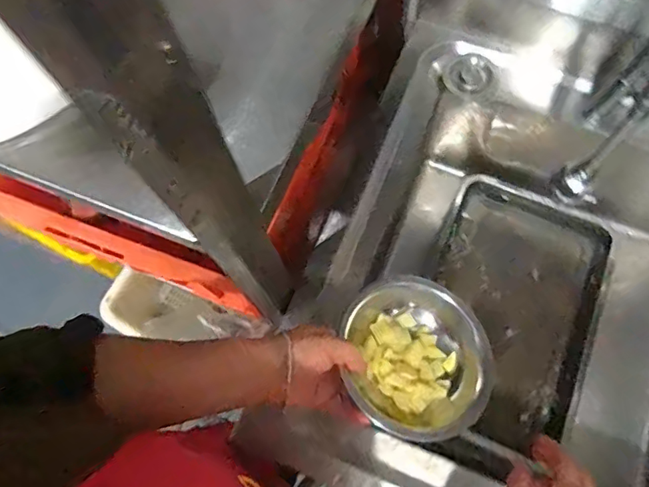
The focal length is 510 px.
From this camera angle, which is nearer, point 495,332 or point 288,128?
point 288,128

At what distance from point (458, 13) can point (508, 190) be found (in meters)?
0.324

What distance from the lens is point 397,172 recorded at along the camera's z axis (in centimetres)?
72.9

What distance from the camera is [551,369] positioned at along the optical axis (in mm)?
840

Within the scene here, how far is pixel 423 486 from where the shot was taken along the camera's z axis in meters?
0.600

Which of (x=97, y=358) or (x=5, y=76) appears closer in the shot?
(x=97, y=358)

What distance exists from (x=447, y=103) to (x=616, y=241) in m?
0.425

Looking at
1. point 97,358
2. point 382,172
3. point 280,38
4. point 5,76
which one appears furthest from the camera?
point 382,172

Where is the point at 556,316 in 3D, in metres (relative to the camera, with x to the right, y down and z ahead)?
(0.404, 0.125, 0.875)

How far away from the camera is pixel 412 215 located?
940 millimetres

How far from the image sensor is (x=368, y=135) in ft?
2.592

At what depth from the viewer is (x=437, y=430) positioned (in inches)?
20.92

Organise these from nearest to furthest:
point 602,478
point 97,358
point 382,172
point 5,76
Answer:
point 97,358 → point 5,76 → point 382,172 → point 602,478

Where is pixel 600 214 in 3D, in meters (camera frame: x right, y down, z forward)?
(0.502, -0.053, 0.902)

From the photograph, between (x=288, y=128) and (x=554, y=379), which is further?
(x=554, y=379)

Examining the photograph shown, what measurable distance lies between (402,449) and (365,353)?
14.0cm

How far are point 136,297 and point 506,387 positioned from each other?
795 mm

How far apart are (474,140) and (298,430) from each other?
54.6 cm

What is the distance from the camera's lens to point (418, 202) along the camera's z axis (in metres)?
0.944

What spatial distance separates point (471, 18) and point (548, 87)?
6.87 inches

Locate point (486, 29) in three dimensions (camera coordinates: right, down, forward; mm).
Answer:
(258, -339, 772)

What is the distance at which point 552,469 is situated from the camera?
447mm

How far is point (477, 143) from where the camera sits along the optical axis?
2.792 feet
